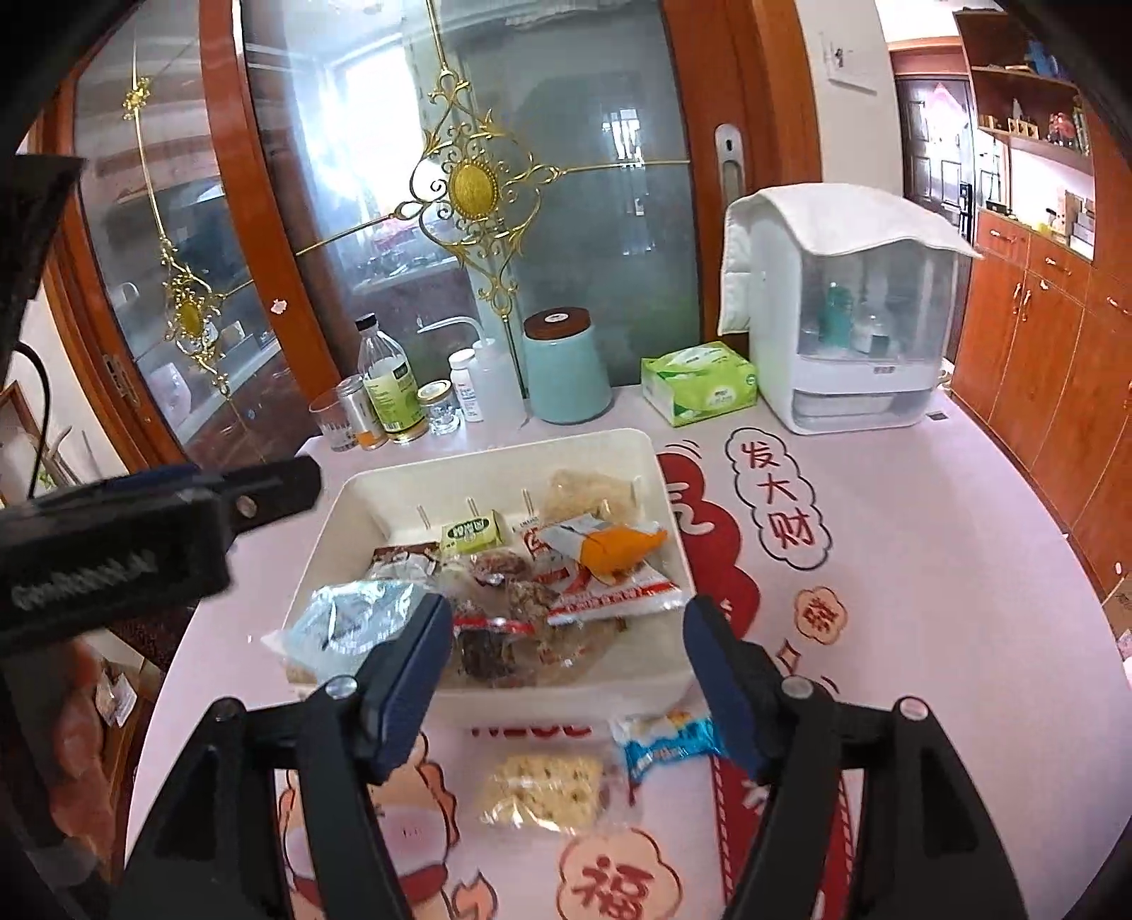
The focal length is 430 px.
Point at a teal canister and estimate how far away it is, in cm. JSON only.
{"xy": [566, 369], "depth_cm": 52.7}
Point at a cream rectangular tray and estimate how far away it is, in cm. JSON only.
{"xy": [651, 470], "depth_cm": 36.9}
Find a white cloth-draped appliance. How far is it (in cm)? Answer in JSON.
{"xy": [848, 312], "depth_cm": 38.1}
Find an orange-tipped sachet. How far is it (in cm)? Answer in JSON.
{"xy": [608, 545], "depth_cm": 29.1}
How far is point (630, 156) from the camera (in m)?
0.45
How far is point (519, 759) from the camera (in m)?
0.24
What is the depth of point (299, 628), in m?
0.25
